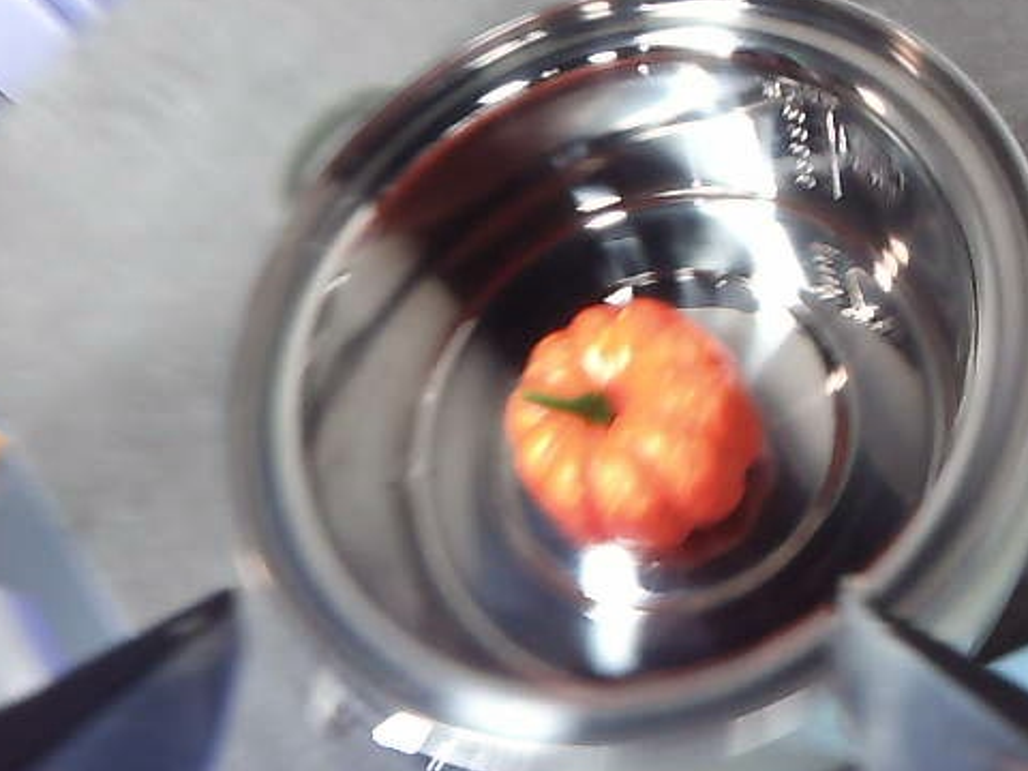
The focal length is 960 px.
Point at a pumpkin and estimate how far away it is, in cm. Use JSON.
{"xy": [637, 425], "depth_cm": 28.9}
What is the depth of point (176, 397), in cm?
50.9
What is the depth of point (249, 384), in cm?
31.0
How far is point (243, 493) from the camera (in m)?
0.293
